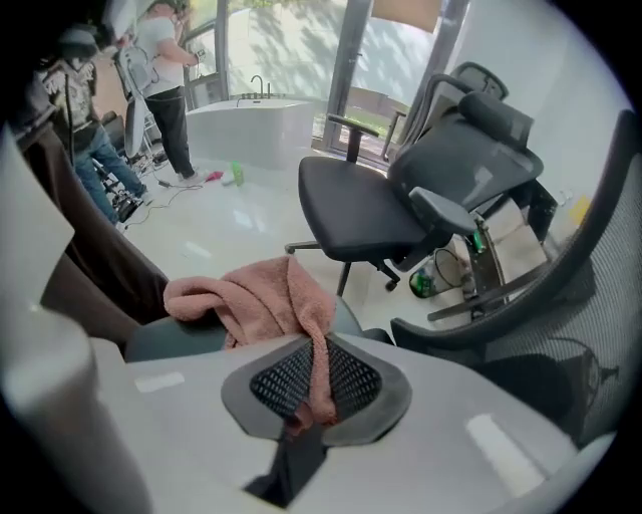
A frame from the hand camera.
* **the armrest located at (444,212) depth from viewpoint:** 19.8 centimetres
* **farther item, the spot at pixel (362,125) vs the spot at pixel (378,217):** the spot at pixel (362,125)
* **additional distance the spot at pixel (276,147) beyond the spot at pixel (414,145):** 55.5 centimetres
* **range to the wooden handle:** can't see any wooden handle
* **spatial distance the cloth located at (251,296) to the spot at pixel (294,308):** 3.6 centimetres
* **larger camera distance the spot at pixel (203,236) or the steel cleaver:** not visible
